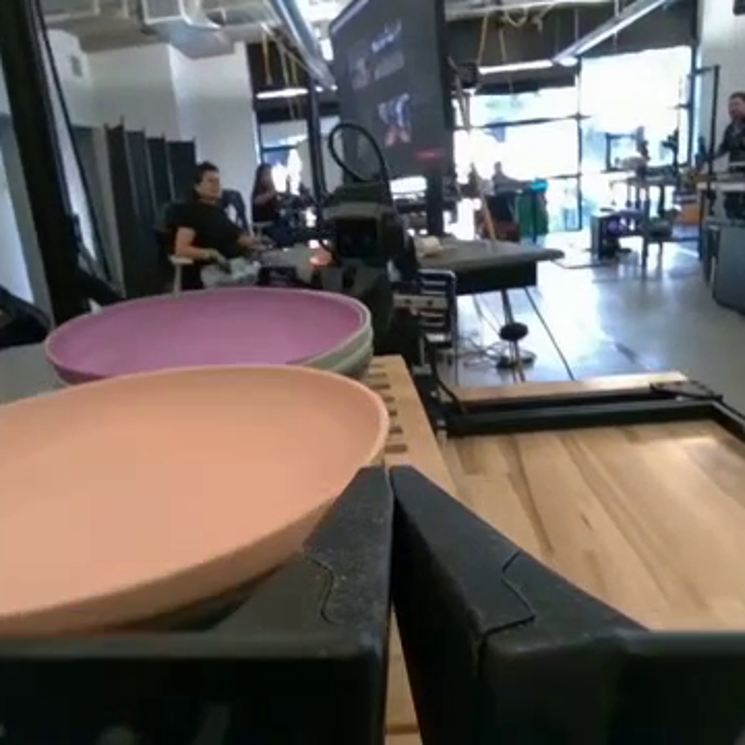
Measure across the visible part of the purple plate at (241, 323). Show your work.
True size ≈ 19.6 cm
Opposite edges: (46, 344), (363, 317)
Apparent size = sqrt((363 - 46)^2 + (344 - 317)^2) = 318 px
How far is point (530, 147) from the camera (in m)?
5.478
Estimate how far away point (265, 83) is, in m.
5.419
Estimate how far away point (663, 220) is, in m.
5.637
